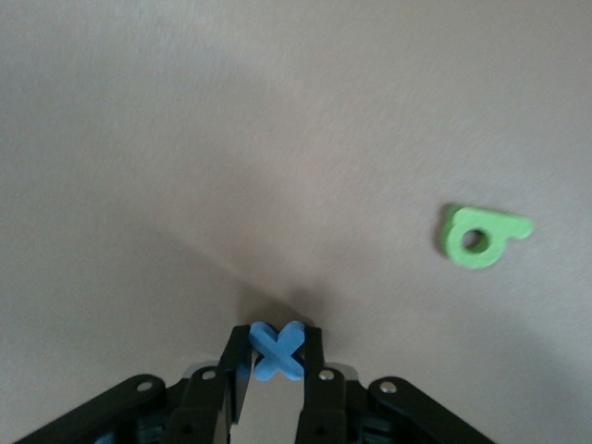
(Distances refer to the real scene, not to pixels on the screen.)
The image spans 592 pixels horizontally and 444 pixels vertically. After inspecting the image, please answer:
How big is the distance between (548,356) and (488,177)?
0.088m

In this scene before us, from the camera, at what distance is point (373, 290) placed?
15.4cm

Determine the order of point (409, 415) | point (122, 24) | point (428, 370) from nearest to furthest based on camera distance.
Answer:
1. point (409, 415)
2. point (122, 24)
3. point (428, 370)

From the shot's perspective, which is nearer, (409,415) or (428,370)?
(409,415)

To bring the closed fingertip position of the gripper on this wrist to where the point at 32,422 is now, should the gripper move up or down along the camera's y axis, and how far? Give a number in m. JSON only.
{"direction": "down", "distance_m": 0.030}

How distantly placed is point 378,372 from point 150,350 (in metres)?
0.104

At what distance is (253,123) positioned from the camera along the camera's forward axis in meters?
0.141

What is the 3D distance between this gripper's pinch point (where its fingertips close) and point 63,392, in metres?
0.100

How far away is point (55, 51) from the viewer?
0.136 metres

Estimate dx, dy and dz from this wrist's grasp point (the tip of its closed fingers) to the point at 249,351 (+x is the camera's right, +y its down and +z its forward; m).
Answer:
(-0.011, -0.008, -0.011)

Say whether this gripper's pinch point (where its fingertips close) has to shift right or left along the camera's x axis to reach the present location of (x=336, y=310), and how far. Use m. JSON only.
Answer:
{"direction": "right", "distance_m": 0.027}

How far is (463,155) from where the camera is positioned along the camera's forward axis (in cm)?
14.3

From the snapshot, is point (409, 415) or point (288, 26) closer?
point (409, 415)

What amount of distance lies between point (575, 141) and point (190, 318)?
0.577 feet

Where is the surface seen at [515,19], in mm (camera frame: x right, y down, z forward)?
(82, -78, 134)

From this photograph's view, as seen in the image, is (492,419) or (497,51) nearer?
(497,51)

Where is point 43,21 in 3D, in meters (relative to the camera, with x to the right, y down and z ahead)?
(-0.096, -0.077, 0.134)

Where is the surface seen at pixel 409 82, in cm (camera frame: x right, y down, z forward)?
(4.3, -5.5, 13.8)

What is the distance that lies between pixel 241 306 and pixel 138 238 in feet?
0.172

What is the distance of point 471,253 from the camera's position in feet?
0.473

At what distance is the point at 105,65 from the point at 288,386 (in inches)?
6.08

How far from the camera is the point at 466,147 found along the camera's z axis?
0.143 metres

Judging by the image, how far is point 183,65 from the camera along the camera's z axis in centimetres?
13.7

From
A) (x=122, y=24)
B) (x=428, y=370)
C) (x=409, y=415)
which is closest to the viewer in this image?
(x=409, y=415)

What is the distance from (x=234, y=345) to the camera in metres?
0.143

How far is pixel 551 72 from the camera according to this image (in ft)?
0.451
